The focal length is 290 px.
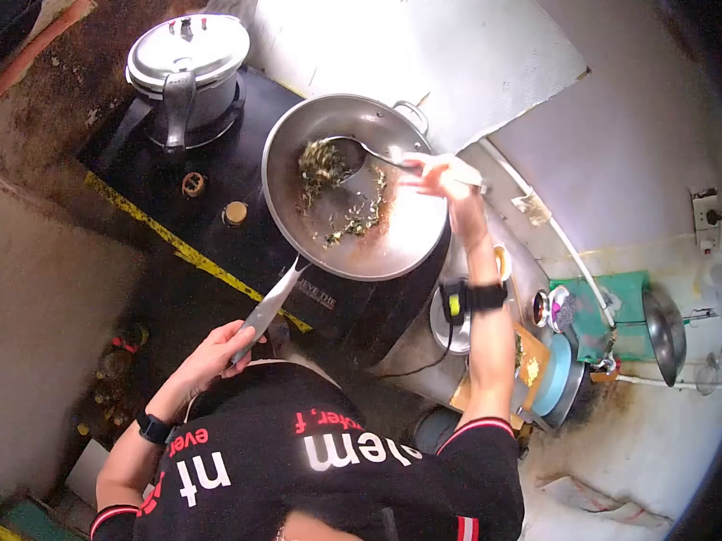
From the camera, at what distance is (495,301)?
1.172ft

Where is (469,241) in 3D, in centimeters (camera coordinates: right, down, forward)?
(14.5, -3.8, 36.6)

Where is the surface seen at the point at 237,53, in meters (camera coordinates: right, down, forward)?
(-0.191, -0.376, 0.358)

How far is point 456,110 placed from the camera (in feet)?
1.655

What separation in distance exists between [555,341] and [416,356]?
77.7cm

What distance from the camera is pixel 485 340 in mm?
358

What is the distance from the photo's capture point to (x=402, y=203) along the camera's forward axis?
59.6 centimetres

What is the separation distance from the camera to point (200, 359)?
0.313 metres

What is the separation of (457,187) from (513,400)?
71.2cm

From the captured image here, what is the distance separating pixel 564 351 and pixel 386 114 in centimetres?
112.7

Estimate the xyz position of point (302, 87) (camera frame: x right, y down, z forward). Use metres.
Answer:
(-0.129, -0.462, 0.614)

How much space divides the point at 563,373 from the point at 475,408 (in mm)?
1016

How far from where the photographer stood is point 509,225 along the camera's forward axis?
758 mm

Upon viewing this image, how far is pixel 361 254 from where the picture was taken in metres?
0.549

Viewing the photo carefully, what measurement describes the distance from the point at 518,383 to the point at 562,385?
1.520ft

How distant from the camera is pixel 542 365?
76.8 cm

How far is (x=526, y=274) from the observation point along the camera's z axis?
2.624 feet

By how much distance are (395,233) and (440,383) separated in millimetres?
369
